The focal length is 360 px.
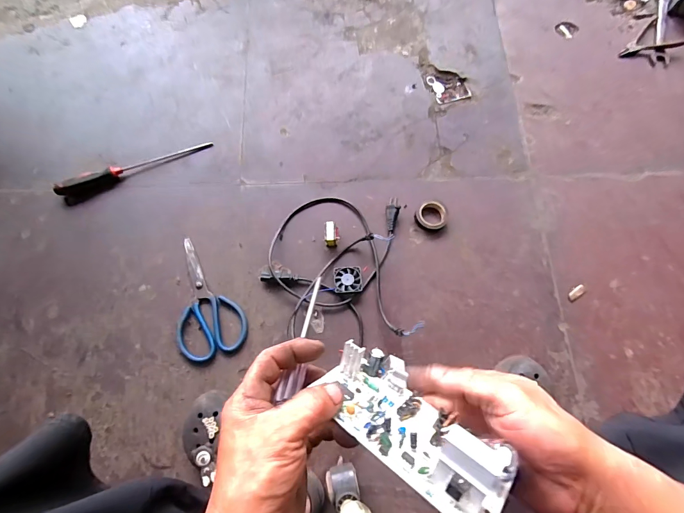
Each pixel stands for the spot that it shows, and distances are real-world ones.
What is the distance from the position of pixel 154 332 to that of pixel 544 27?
1.073m

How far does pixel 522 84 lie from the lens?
812mm

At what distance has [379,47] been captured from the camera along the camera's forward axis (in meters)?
0.833

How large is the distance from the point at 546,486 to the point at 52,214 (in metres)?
0.860

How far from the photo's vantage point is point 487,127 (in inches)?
30.70

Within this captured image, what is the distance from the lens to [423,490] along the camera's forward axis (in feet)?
0.721

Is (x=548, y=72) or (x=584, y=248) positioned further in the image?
(x=548, y=72)

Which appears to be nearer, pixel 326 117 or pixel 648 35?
pixel 326 117

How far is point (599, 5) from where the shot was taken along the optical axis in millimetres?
889

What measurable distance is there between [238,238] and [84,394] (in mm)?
364

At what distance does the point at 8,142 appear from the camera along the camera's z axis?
73.6 centimetres

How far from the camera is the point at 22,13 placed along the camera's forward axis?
85.5cm

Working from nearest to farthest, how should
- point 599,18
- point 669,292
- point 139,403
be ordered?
1. point 139,403
2. point 669,292
3. point 599,18

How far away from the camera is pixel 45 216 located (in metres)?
0.694

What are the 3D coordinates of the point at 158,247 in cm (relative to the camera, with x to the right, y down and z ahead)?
(-34.2, -1.6, 67.7)

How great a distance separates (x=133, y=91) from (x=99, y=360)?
21.90 inches

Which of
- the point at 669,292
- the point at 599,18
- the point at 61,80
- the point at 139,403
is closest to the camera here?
the point at 139,403

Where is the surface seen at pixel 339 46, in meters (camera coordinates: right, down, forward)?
(-0.006, -0.480, 0.828)

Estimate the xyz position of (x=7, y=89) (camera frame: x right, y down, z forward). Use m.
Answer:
(-0.709, -0.354, 0.768)

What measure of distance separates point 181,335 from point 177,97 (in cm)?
50.5

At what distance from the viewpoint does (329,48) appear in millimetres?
825

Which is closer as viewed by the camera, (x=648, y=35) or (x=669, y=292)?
(x=669, y=292)

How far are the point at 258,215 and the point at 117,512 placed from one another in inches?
19.86
